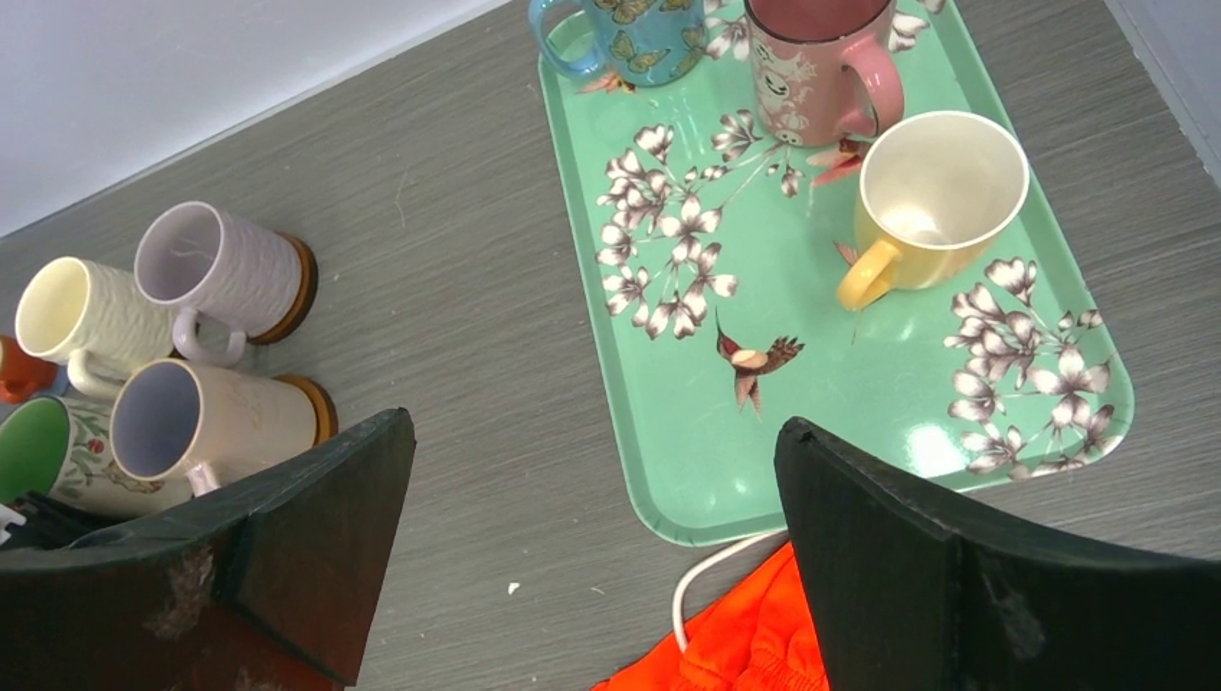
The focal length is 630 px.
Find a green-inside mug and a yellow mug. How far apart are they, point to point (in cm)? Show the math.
Green-inside mug: at (61, 449), depth ≈ 50.4 cm
Yellow mug: at (943, 169), depth ≈ 36.4 cm
Offset across the image ≈ 67.1 cm
Depth offset = 50.4 - 36.4 = 14.0 cm
Total distance = √(offset across the image² + depth offset²) = √(67.1² + 14.0²) = 68.5 cm
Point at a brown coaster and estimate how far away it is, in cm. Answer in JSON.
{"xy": [303, 303], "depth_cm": 56.2}
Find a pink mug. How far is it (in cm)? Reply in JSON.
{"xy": [828, 87], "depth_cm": 38.4}
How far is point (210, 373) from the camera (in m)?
0.44
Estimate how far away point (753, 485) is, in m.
0.42
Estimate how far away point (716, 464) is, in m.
0.43
